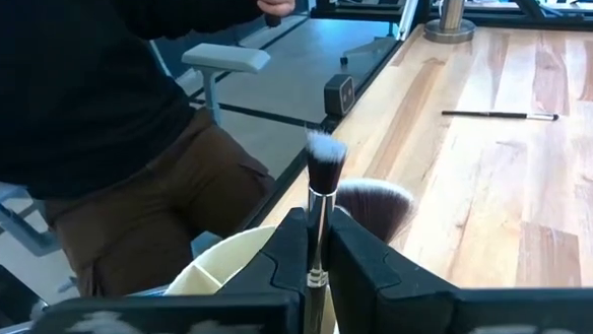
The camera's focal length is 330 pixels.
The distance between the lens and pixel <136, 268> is 23 inches.
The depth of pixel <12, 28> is 17 inches.
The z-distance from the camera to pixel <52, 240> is 33 inches.
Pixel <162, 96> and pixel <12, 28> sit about 10 inches from each other.
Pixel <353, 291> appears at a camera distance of 3 inches.
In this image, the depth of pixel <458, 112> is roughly 19 inches.
